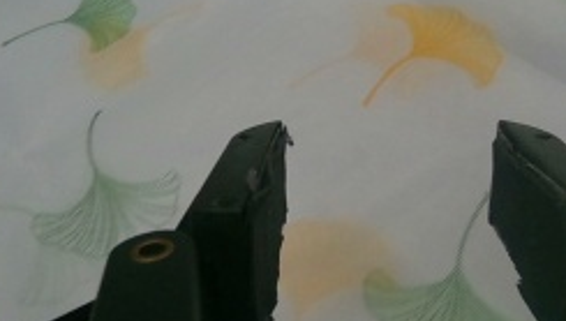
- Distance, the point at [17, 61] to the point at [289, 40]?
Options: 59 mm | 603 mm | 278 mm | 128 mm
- 128 mm
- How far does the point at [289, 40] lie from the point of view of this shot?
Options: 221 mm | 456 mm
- 221 mm
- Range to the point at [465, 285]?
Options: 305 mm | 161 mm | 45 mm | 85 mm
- 161 mm
